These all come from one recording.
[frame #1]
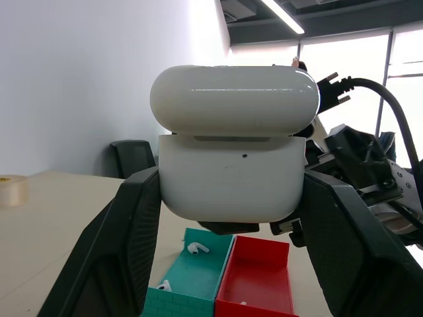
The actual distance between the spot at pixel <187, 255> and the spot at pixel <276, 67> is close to 37.5 centimetres.
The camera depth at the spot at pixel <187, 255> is 40.3 centimetres.
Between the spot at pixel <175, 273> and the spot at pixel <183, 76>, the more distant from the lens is the spot at pixel <175, 273>.
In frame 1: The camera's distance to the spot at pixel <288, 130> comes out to 7.8 centimetres.
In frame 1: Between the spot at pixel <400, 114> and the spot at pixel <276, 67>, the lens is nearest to the spot at pixel <276, 67>.
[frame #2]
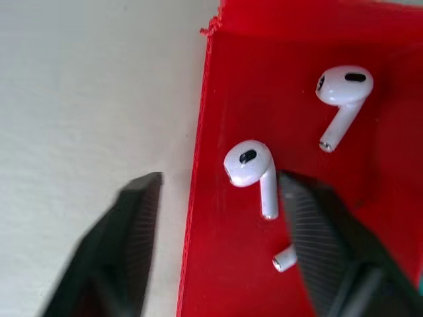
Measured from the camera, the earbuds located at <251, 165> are 9.7 centimetres away.
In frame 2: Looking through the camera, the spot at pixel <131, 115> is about 11.3 centimetres away.
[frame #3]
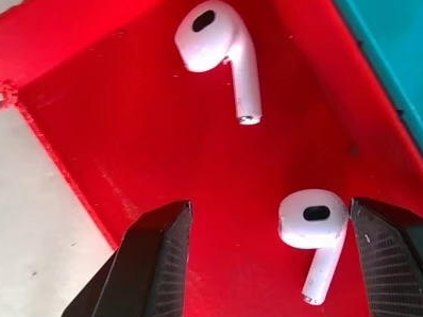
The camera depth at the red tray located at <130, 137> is 12.5 centimetres.
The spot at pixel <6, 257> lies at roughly 12.9 centimetres from the camera.
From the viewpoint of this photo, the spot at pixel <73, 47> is 12.0 centimetres away.
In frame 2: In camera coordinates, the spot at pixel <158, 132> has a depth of 11.3 centimetres.
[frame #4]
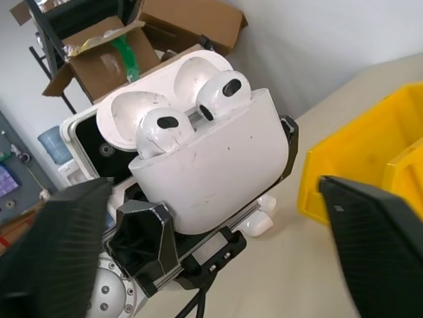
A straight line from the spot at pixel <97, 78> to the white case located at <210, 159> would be 98.6 centimetres long.
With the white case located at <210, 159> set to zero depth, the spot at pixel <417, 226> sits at -4.0 centimetres.
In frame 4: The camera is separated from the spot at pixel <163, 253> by 12.2 centimetres.
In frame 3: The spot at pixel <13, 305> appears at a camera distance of 12.9 centimetres.
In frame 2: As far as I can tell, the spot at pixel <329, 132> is 10.9 centimetres from the camera.
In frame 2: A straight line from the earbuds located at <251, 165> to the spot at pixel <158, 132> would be 4.3 centimetres long.
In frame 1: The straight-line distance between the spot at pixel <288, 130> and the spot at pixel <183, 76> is 3.5 centimetres.
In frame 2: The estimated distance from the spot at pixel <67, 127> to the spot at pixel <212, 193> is 6.9 centimetres.
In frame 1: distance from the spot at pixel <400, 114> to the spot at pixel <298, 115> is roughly 14.7 centimetres
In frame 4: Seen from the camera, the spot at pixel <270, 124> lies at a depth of 11.9 centimetres.
